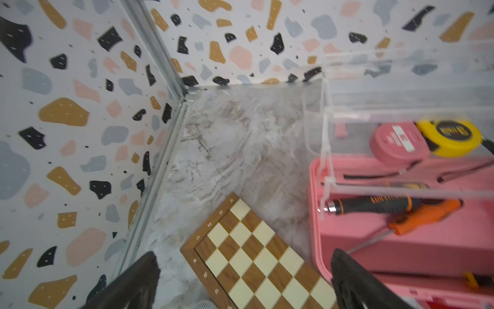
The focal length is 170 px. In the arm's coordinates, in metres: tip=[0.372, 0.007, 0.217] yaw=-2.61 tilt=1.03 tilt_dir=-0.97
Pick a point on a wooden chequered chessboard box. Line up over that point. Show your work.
Wooden chequered chessboard box: pixel (257, 261)
Where the gripper would land: (260, 268)
Offset right in the image ≈ -0.004 m
Offset up in the image ≈ 0.008 m
Image right, in the arm's axes = (cos(yaw), sin(yaw)) = (cos(-2.61), sin(-2.61)) = (-0.862, -0.507)
Image up, in the arm's axes = (-sin(yaw), cos(yaw)) = (0.507, -0.862)
Move = offset right × image right + offset up × image up = -0.004 × (-0.862, -0.507) + 0.008 × (0.507, -0.862) = (0.008, -0.005) m
New position = tip + move = (0.372, 0.007) + (0.008, -0.005) = (0.380, 0.002) m
Distance to move = √(0.008² + (-0.005)²) = 0.009 m
Lined up to begin with (within 0.02 m)? 0.009 < 0.02, so yes
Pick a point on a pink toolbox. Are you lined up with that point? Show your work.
Pink toolbox: pixel (401, 248)
Where the gripper would land: (260, 268)
Offset right in the image ≈ 0.208 m
Offset up in the image ≈ 0.023 m
Image right, in the arm's axes = (cos(yaw), sin(yaw)) = (cos(-2.61), sin(-2.61)) = (-0.862, -0.507)
Image up, in the arm's axes = (-sin(yaw), cos(yaw)) = (0.507, -0.862)
Move = offset right × image right + offset up × image up = 0.208 × (-0.862, -0.507) + 0.023 × (0.507, -0.862) = (-0.168, -0.125) m
New position = tip + move = (0.372, 0.007) + (-0.168, -0.125) = (0.204, -0.118) m
Distance to move = √((-0.168)² + (-0.125)²) = 0.209 m
Lined up (within 0.02 m)? 0.209 ≥ 0.02, so no
